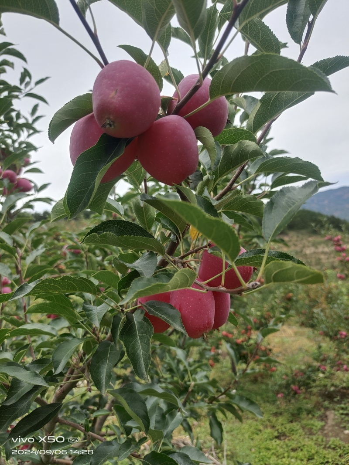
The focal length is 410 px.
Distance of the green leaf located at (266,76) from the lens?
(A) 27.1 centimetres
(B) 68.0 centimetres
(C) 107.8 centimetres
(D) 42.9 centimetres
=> (A)
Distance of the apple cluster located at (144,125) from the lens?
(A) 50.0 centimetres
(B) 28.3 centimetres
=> (B)
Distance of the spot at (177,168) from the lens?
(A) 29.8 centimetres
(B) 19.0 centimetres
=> (A)
